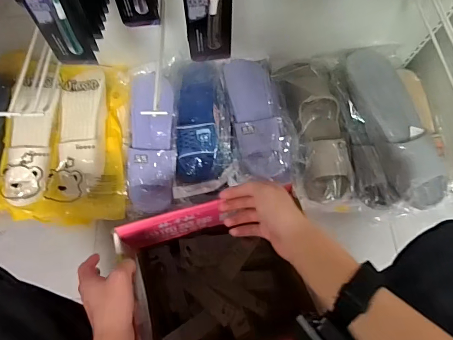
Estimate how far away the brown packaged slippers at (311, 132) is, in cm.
86.0
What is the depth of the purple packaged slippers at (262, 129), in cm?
87.0
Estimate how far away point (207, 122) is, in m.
0.810
